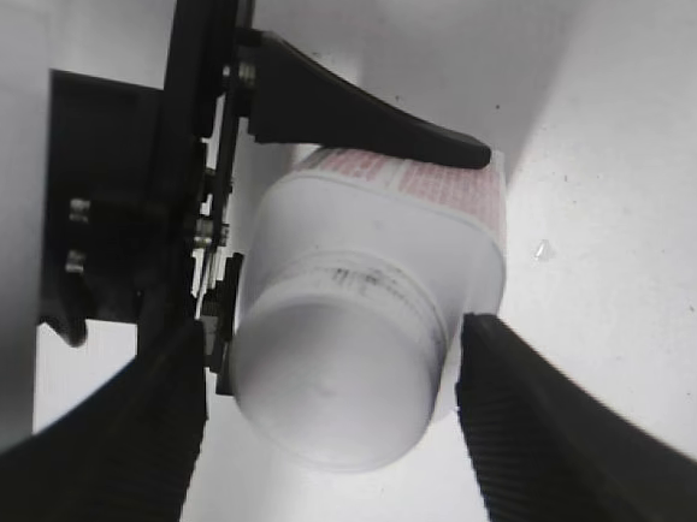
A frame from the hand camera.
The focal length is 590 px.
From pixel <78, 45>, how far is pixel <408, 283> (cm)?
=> Roughly 18.7 centimetres.
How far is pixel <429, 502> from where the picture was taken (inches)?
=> Roughly 10.6 inches.
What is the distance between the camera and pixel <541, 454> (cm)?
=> Roughly 8.3 centimetres.
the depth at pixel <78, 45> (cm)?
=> Roughly 22.4 centimetres.
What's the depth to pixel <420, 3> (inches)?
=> Roughly 7.5 inches.
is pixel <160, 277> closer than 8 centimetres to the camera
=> No.
